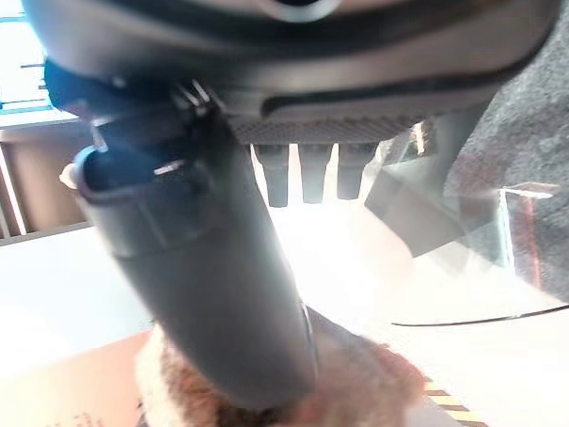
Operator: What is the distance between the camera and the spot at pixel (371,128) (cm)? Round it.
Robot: 7 cm
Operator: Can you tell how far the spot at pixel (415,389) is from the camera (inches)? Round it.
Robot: 4 in
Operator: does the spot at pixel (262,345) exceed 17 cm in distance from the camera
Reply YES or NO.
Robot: NO
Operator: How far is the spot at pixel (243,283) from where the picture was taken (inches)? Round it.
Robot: 3 in
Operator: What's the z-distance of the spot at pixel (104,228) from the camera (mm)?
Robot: 54 mm
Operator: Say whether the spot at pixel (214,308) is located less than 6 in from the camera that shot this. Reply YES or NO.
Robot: YES
